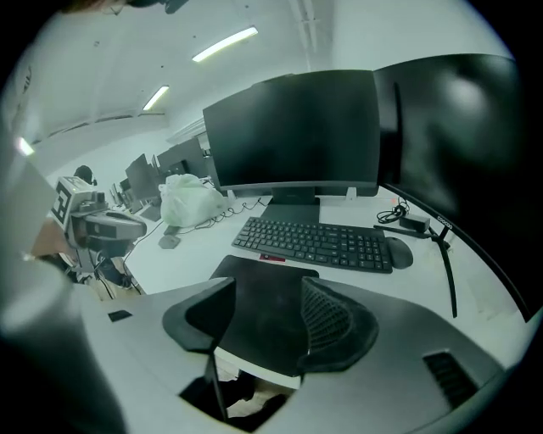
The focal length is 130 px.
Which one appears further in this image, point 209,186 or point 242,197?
point 209,186

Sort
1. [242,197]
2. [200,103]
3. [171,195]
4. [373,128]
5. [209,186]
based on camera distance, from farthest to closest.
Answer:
[200,103]
[209,186]
[242,197]
[171,195]
[373,128]

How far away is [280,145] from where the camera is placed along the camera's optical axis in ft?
1.132

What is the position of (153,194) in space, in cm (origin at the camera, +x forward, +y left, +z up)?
(75.2, 86.5, 14.9)

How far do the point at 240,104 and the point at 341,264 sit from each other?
1.689 ft

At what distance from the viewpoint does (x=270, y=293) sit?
9.65 inches

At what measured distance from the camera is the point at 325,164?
330 mm

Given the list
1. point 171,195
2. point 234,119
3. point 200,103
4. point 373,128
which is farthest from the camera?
point 200,103

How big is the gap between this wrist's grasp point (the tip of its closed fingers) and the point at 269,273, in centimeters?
19.9

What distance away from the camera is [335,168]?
12.76 inches

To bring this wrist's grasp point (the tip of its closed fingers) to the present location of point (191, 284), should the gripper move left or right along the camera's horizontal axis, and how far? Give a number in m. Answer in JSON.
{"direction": "left", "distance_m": 0.210}

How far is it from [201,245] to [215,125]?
0.426 metres

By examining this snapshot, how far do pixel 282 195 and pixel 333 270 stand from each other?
337 mm

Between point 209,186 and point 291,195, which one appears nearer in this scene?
point 291,195

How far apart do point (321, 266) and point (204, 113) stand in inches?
24.18

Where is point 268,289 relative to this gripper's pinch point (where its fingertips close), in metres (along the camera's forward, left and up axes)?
(0.147, -0.002, -0.109)

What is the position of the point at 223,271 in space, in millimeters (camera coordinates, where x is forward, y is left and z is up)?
(309, 124, -150)

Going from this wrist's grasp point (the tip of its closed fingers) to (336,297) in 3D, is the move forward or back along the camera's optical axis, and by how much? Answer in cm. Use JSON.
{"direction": "back", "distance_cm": 4.8}

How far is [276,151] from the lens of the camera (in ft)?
1.175

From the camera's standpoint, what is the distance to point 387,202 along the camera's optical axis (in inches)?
16.20

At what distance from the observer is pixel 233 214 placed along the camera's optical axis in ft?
1.820

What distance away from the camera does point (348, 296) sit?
5.7 centimetres

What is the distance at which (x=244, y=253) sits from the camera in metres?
0.355

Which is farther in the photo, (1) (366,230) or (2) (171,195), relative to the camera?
(2) (171,195)

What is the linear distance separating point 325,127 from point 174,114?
206.77 inches

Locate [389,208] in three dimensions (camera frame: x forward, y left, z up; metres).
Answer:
(0.383, -0.451, 0.025)

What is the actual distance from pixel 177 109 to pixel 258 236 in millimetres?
5126
